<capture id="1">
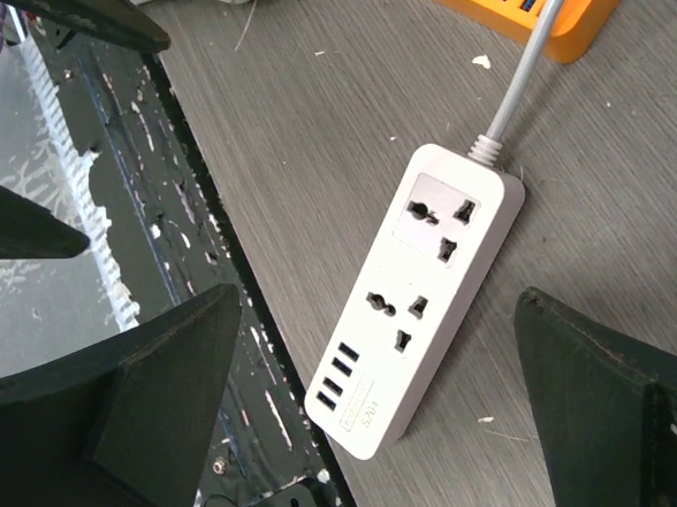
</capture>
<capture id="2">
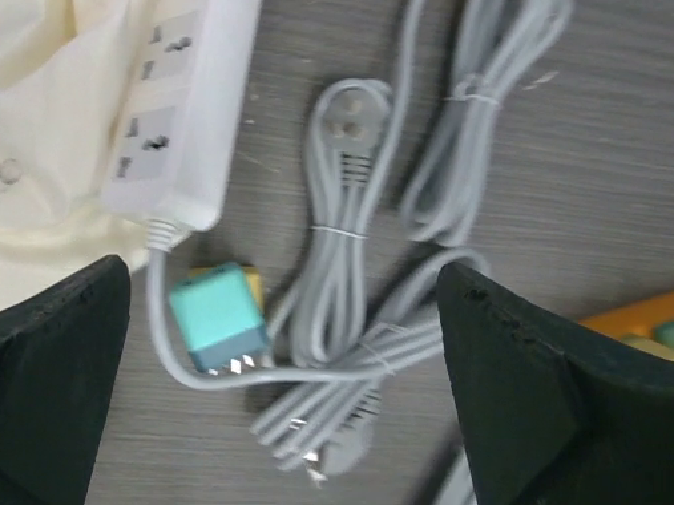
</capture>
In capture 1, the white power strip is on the right.
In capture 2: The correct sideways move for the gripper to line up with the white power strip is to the left.
